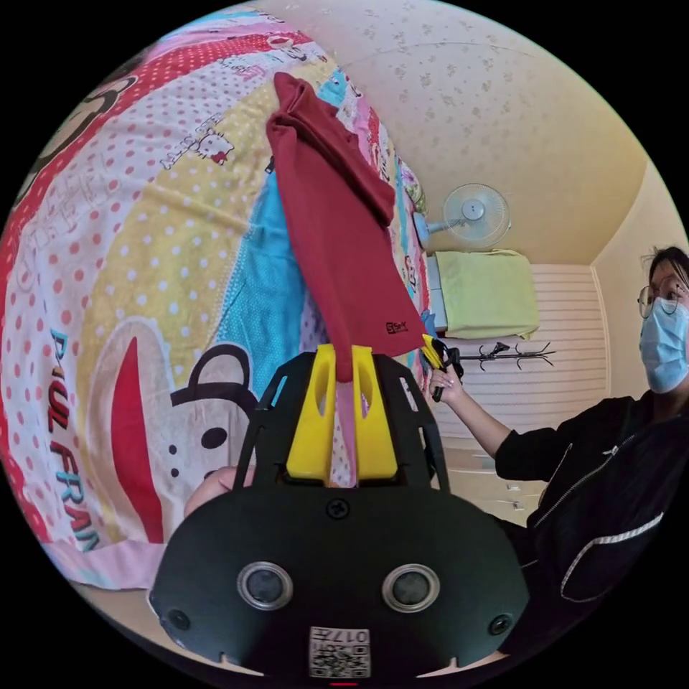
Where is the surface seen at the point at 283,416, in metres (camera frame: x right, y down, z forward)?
(-0.026, 0.026, 0.078)

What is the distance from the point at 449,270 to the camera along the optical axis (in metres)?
2.406

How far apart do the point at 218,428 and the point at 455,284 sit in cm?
286.9

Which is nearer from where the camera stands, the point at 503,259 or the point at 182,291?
the point at 182,291

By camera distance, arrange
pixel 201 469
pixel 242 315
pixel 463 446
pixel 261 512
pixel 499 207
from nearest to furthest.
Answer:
pixel 261 512 → pixel 201 469 → pixel 242 315 → pixel 499 207 → pixel 463 446

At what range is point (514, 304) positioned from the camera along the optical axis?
6.897 ft

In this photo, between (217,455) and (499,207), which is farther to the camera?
(499,207)

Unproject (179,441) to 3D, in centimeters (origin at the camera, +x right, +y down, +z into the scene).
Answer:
(-16.4, 8.7, 14.5)

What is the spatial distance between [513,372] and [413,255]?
251.0 centimetres

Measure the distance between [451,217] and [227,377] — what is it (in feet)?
5.961

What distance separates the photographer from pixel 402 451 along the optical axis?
68 millimetres

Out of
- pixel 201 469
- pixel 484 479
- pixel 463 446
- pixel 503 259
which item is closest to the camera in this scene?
pixel 201 469

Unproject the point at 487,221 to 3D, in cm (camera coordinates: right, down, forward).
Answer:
(105.4, -98.0, 111.7)

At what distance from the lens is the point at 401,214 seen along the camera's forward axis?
3.376ft

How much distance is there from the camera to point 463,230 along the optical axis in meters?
1.295

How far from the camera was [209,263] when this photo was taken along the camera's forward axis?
185 millimetres

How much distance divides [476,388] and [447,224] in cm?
226.6

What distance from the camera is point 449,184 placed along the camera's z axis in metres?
1.354

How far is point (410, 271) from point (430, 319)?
41.5 centimetres

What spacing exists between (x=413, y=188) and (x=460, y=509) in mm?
1828

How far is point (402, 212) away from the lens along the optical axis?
107.6 centimetres

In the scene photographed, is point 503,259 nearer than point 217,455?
No

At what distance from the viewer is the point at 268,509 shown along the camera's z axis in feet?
0.146
